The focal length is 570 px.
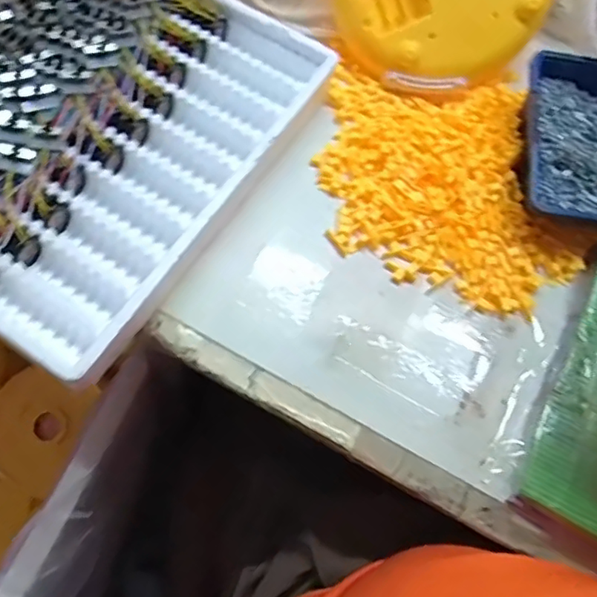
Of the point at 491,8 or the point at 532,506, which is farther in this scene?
the point at 491,8

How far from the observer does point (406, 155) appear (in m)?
0.484

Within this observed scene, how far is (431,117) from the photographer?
50.7 cm

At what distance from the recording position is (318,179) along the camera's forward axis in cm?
47.4

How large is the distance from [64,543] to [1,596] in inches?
2.45

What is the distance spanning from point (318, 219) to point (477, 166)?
0.452 ft

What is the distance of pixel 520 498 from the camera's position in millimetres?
395

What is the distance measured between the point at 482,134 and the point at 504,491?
0.279 m

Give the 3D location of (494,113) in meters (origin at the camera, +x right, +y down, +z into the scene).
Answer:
(0.164, -0.159, 0.514)

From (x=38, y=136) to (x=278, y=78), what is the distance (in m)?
0.205

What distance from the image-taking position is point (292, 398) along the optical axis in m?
0.399

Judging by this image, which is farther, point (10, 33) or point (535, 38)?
point (535, 38)

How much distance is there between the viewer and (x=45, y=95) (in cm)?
40.4

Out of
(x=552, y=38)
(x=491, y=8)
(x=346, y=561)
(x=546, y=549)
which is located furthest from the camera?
(x=552, y=38)

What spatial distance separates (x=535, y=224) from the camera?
18.99 inches

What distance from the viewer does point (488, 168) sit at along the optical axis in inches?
19.04

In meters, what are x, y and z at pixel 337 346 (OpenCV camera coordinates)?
(0.026, 0.034, 0.419)

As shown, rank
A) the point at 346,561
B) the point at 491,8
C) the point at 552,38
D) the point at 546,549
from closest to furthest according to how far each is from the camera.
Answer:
the point at 546,549
the point at 346,561
the point at 491,8
the point at 552,38

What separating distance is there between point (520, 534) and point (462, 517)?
0.124 ft

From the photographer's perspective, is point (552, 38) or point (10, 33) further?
point (552, 38)

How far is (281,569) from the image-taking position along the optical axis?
0.460m

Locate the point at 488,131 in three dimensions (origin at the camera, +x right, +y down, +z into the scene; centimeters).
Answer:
(15.5, -14.0, 50.1)

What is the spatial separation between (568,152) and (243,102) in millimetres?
255
